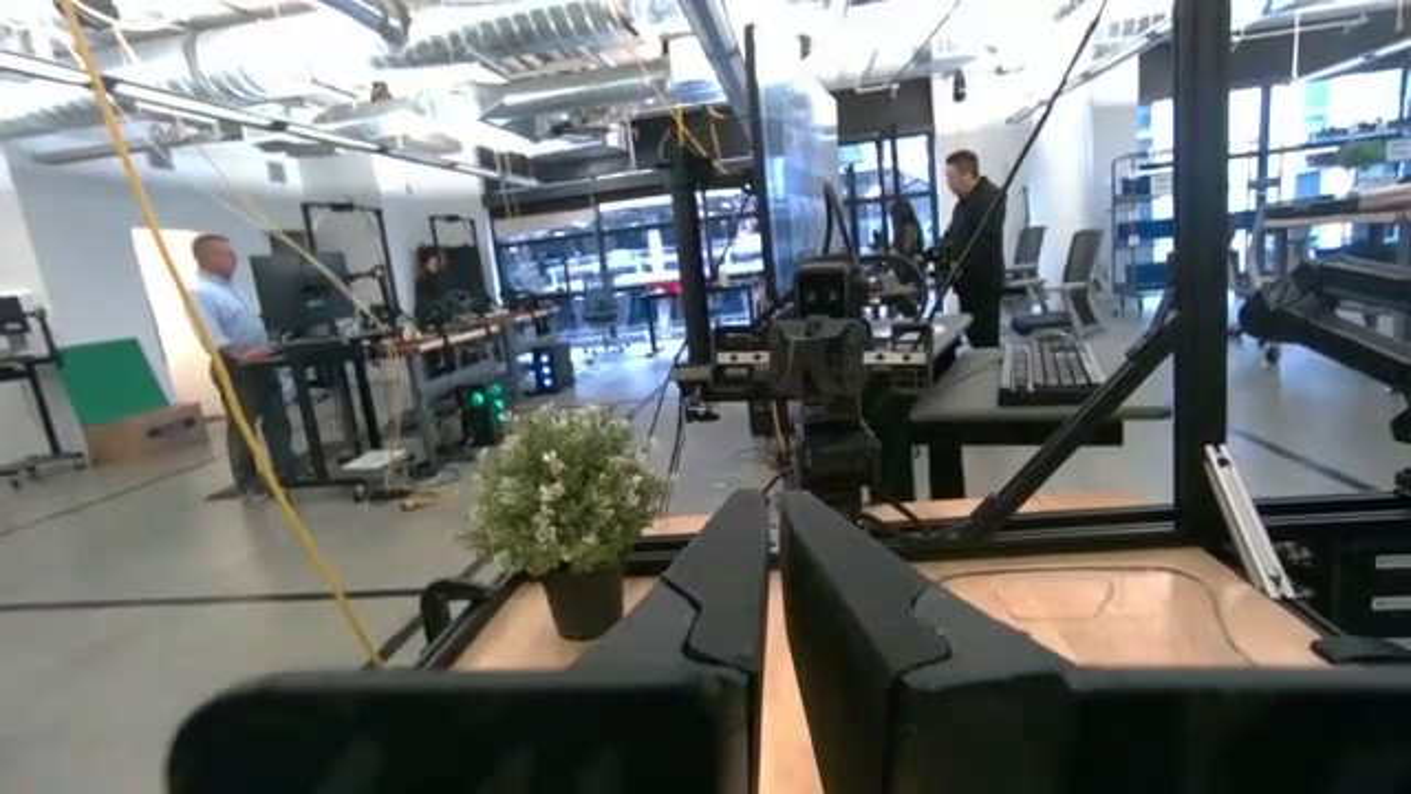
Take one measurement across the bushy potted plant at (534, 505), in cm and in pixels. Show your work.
Actual span ≈ 14.7 cm
Opposite edges: (474, 484), (634, 541)
Span in pixels = sqrt((634 - 474)^2 + (541 - 484)^2) = 170 px
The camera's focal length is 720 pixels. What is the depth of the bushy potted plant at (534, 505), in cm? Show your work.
Depth = focal length * actual span / span in pixels = 720 * 14.7 / 170 = 62.3 cm
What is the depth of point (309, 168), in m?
4.619
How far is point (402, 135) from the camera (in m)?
4.632
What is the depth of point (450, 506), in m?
3.575
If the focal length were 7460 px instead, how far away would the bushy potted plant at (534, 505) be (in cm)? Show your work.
Depth = focal length * actual span / span in pixels = 7460 * 14.7 / 170 = 645.1 cm
